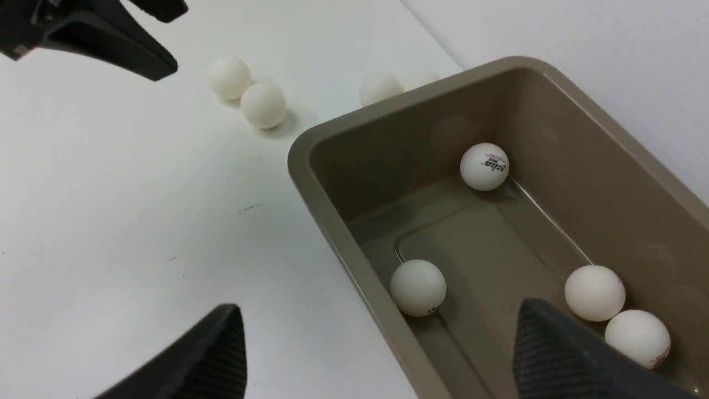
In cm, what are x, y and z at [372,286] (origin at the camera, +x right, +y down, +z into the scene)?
(0.4, 4.5, 29.2)

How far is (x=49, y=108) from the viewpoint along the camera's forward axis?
0.51 m

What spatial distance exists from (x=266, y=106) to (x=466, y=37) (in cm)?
21.8

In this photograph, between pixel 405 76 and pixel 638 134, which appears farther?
pixel 405 76

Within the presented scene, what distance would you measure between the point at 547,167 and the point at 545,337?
36.0cm

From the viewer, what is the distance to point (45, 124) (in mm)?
491

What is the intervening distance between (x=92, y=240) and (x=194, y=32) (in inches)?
12.00

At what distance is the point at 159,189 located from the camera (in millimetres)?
449

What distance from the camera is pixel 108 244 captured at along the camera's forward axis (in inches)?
16.13

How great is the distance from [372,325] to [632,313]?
18.7 cm

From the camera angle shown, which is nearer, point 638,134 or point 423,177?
point 638,134

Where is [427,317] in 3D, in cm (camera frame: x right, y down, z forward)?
(4.8, 8.3, 38.3)

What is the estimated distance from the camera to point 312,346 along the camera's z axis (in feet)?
1.20

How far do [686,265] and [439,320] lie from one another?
0.17m

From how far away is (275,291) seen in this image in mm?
391

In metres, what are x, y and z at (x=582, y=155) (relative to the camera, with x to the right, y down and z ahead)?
(0.170, -0.042, 0.393)

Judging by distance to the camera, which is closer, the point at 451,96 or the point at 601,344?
the point at 601,344

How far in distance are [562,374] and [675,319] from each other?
341 mm

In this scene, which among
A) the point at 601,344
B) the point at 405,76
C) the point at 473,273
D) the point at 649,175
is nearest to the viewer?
the point at 601,344

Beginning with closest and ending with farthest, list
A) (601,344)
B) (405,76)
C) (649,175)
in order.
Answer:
1. (601,344)
2. (649,175)
3. (405,76)

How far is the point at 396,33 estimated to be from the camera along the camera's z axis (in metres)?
0.63

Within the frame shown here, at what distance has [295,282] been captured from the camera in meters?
0.40

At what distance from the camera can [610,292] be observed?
0.36 m
